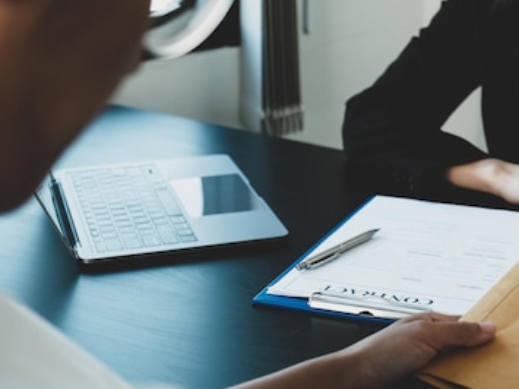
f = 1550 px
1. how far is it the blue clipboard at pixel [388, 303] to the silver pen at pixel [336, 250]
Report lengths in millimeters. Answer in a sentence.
Between the blue clipboard at pixel [388, 303] and the silver pen at pixel [336, 250], the distance is 129mm.
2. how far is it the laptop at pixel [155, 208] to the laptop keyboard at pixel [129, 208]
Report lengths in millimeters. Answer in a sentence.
Between the laptop at pixel [155, 208] and the laptop keyboard at pixel [129, 208], the distance is 29mm.
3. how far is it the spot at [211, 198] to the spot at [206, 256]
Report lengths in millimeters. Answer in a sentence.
Between the spot at [211, 198] and the spot at [206, 256], the distance is 142mm.
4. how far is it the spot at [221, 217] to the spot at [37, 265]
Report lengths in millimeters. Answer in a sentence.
Between the spot at [221, 217] and the spot at [37, 265], the distance is 215mm.
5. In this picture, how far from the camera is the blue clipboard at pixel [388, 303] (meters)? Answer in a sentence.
The blue clipboard at pixel [388, 303] appears at a camera distance of 1.509m.
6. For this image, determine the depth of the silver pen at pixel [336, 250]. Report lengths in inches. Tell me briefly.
The depth of the silver pen at pixel [336, 250] is 63.5in.
